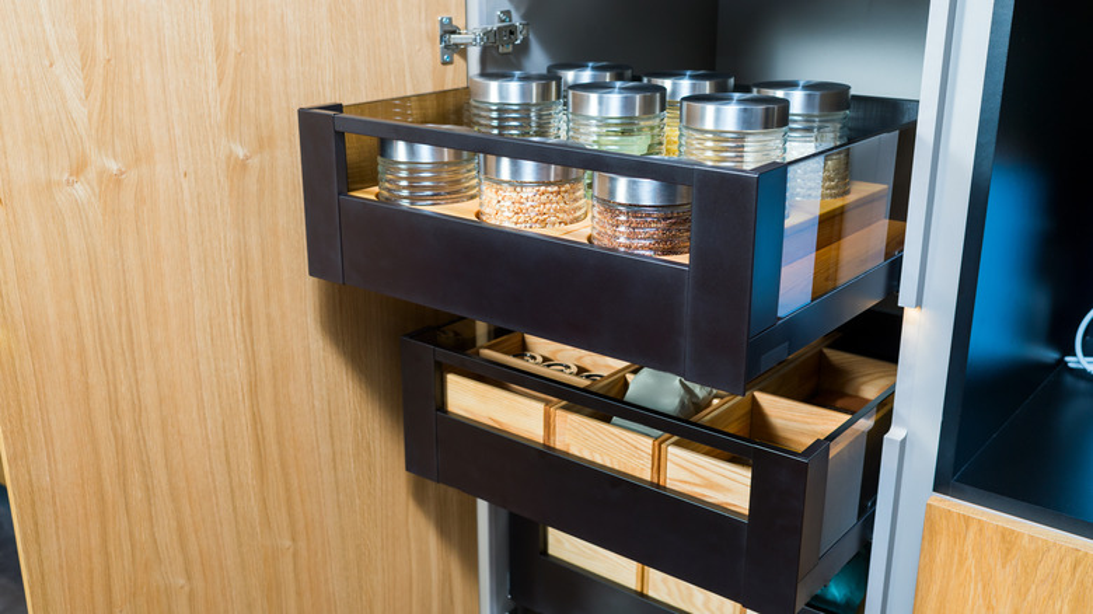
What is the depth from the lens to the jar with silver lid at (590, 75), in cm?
120.8
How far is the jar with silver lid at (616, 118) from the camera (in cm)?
101.4
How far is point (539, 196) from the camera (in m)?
0.961
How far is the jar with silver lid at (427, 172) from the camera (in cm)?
104.0
